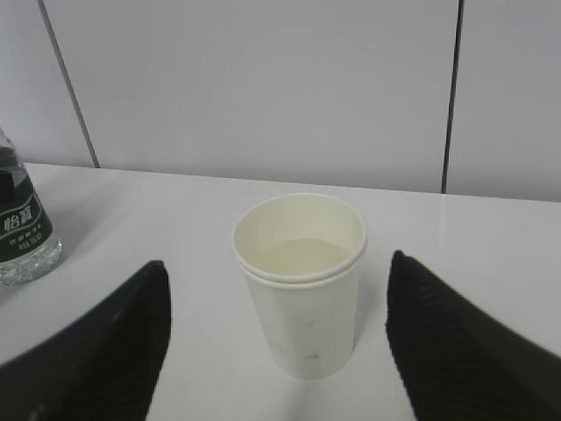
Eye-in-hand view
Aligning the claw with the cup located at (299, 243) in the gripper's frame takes 1.6 cm right and 6.9 cm down.
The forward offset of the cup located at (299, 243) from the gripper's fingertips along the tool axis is 13.8 cm.
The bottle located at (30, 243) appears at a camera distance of 35.0 cm.
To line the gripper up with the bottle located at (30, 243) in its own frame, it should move 19.6 cm left and 10.7 cm down.
